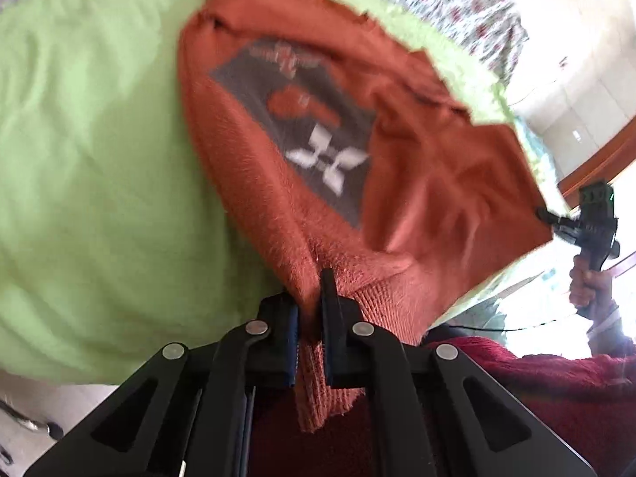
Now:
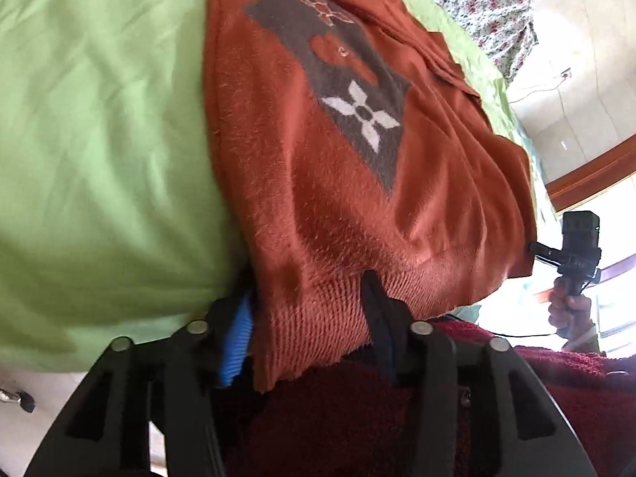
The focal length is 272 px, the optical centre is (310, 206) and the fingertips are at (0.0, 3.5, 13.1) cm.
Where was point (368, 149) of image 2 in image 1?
[331, 194]
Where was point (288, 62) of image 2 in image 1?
[249, 126]
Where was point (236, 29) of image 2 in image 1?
[201, 102]
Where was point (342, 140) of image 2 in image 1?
[306, 190]
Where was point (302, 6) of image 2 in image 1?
[263, 63]
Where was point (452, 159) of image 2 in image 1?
[428, 174]
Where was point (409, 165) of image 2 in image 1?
[379, 192]
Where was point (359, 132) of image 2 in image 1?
[321, 180]
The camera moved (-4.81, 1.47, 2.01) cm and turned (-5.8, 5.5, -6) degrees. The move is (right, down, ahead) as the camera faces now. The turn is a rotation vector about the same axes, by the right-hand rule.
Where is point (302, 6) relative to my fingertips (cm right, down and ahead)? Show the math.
In image 1: (263, 63)
Lens distortion: too large to triangulate
Estimated depth ~ 18.4 cm
Right of the camera ~ -0.7 cm
Down from the camera ~ -16.8 cm
From the fingertips = (right, down, depth) - fingertips = (-0.7, -16.8, 18.4) - (0.0, 3.5, 13.1) = (-0.7, -20.3, 5.3) cm
Between the fingers? no
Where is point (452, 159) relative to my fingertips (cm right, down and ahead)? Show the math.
In image 1: (428, 174)
Lens distortion: too large to triangulate
Estimated depth ~ 22.8 cm
Right of the camera ~ 13.3 cm
Down from the camera ~ -4.4 cm
From the fingertips = (right, down, depth) - fingertips = (13.3, -4.4, 22.8) - (0.0, 3.5, 13.1) = (13.3, -7.9, 9.7) cm
Between the fingers? no
